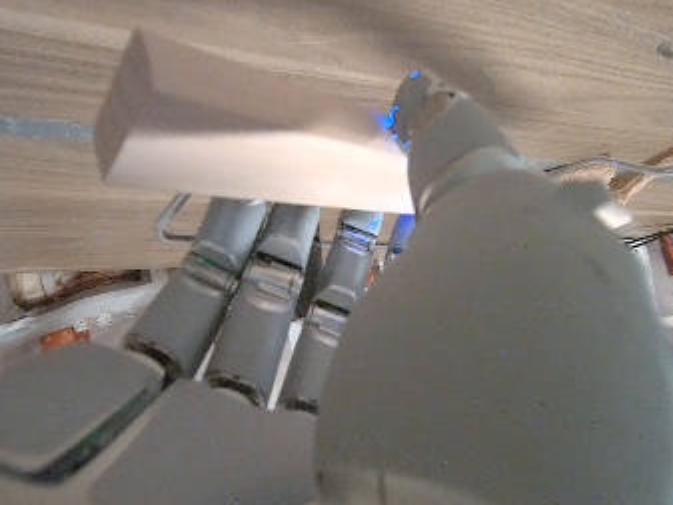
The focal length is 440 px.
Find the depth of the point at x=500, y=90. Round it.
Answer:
I'd estimate 34 cm.
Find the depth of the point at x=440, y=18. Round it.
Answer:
I'd estimate 27 cm.
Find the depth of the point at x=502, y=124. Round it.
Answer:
I'd estimate 38 cm.
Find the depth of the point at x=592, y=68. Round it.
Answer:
I'd estimate 34 cm.
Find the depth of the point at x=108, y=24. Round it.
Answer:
I'd estimate 23 cm.
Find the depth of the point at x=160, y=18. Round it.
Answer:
I'd estimate 23 cm.
